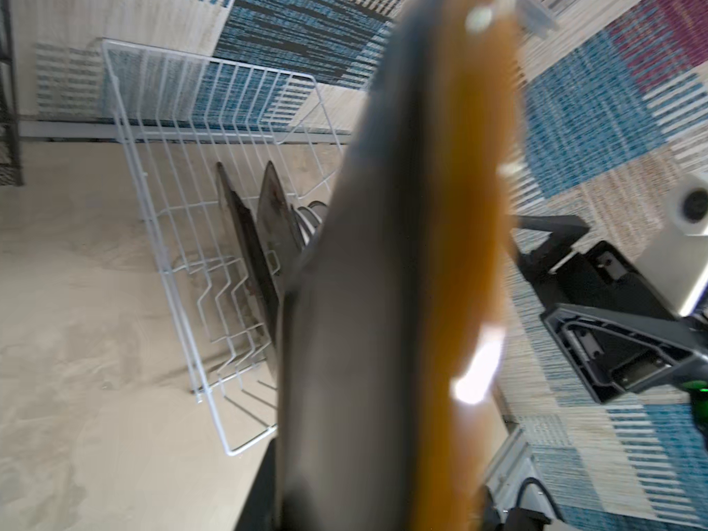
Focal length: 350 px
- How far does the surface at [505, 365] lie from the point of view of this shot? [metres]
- About 0.881m.
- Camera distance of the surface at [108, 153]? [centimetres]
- About 43.5cm.
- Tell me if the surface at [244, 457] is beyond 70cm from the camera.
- No.
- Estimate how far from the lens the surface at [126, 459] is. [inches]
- About 13.9in.
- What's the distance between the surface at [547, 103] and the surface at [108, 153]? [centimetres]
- About 77.8cm.
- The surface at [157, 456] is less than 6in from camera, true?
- No.
